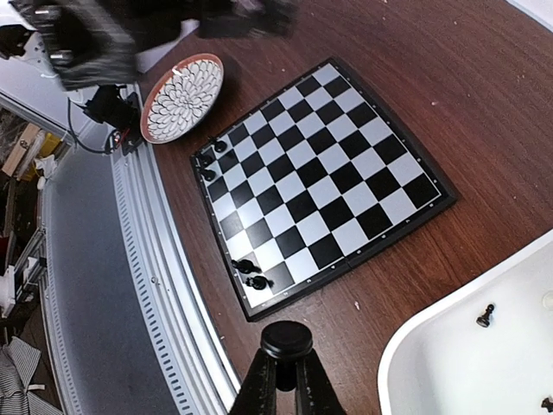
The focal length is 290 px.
In this image, the spot at (x=172, y=141) is behind the spot at (x=432, y=360) by roughly 26.9 cm.
In this image, the spot at (x=333, y=77) is behind the spot at (x=518, y=347) by roughly 18.1 cm.
In this image, the spot at (x=378, y=197) is behind the spot at (x=53, y=48) by roughly 22.7 cm.
The real-world distance between the spot at (x=333, y=77) and the spot at (x=378, y=197) is approximately 19.5 cm.
